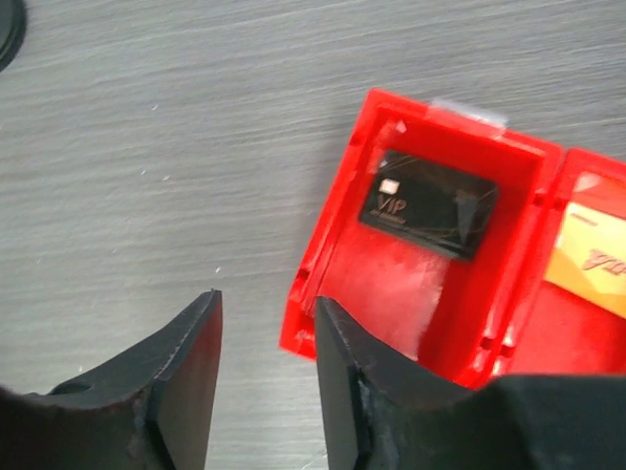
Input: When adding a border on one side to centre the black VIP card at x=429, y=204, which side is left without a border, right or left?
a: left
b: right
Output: a: left
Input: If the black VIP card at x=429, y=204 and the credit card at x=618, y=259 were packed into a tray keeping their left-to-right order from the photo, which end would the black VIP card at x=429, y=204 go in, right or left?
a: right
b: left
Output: b: left
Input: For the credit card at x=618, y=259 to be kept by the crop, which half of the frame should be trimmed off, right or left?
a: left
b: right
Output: a: left
